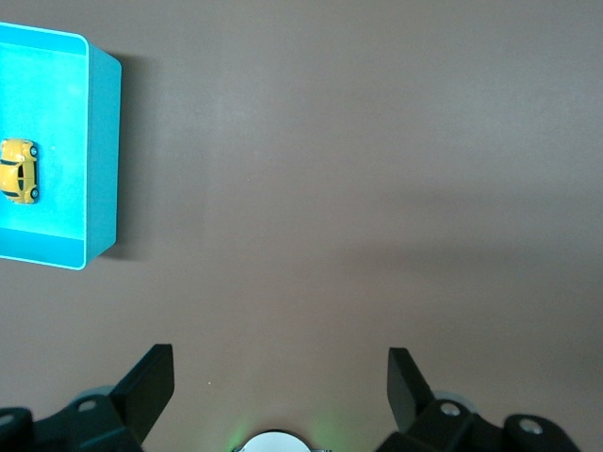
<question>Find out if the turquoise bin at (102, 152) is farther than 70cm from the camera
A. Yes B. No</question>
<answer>B</answer>
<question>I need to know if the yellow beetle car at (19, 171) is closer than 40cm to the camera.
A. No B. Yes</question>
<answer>A</answer>
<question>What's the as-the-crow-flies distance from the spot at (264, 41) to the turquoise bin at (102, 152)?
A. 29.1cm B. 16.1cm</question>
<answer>A</answer>
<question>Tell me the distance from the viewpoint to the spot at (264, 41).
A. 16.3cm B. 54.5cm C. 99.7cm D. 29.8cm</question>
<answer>B</answer>
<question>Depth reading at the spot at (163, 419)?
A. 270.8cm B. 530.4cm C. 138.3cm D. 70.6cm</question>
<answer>D</answer>
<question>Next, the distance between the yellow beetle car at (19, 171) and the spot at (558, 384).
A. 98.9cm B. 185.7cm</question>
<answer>A</answer>
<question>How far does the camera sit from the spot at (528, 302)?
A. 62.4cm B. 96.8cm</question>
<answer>A</answer>
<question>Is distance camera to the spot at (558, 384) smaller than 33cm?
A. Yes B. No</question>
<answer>B</answer>
